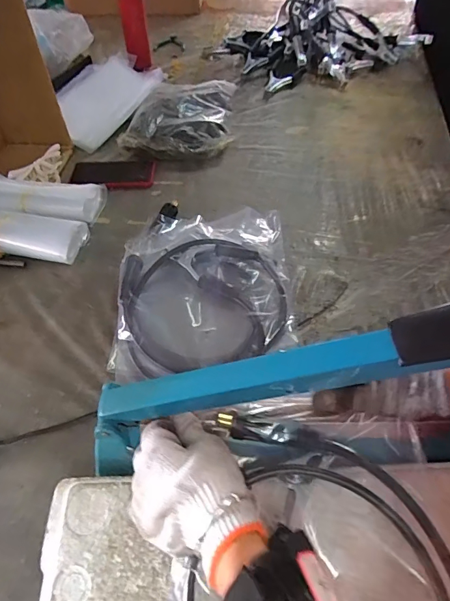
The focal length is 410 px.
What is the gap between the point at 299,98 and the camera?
3.255ft

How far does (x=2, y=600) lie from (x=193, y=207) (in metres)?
0.606

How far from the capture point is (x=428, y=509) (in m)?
0.376

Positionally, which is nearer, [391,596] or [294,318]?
[391,596]

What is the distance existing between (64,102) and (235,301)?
0.695 m

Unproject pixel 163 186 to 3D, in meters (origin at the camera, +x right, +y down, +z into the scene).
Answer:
(-0.123, -0.226, 0.796)

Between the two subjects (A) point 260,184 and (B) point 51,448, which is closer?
(B) point 51,448

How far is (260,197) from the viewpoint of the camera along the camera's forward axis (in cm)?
75.3

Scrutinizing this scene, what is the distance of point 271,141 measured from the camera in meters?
0.876

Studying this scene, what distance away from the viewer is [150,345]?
21.24 inches

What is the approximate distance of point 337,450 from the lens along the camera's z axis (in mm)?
382

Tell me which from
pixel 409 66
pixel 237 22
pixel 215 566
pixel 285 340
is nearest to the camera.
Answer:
pixel 215 566

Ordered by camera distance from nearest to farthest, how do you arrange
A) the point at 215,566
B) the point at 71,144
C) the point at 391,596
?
the point at 215,566 < the point at 391,596 < the point at 71,144

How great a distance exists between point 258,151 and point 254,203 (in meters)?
0.175

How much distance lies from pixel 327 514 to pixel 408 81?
1055 mm

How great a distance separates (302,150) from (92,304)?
540 mm

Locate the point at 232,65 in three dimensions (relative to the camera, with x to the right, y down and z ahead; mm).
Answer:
(18, -661, 1142)

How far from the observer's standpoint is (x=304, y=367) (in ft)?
1.085

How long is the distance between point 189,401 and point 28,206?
1.672 feet

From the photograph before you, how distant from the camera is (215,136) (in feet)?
2.731

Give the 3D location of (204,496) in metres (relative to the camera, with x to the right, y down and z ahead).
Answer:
(-0.016, 0.144, 0.304)

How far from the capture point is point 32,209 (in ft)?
2.236

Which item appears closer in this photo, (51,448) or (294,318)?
(51,448)
